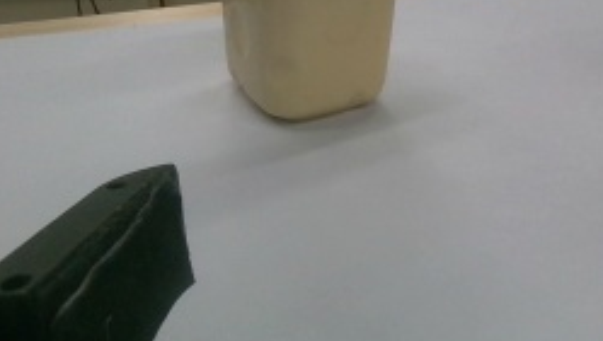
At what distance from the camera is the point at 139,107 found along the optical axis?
320 mm

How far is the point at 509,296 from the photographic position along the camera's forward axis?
200 millimetres

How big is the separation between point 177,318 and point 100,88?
0.632ft

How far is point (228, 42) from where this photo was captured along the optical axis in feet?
1.060

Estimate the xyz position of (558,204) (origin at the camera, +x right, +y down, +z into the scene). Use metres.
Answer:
(0.127, 0.017, 0.246)

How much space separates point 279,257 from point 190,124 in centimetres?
11.7

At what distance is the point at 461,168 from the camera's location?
10.69 inches

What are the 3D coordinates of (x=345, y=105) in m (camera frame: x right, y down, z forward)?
(0.027, -0.039, 0.310)

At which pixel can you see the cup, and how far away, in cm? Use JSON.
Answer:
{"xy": [308, 3], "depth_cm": 26.1}

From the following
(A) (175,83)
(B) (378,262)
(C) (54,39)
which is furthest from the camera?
(C) (54,39)

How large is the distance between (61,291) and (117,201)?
0.059 ft

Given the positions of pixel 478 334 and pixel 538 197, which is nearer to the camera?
pixel 478 334

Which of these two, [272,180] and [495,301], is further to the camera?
[272,180]

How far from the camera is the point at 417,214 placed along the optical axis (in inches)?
9.48

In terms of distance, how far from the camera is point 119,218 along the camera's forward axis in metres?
0.075

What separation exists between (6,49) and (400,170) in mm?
285

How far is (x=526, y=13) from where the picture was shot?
1.608ft

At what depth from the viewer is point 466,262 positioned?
0.707 feet
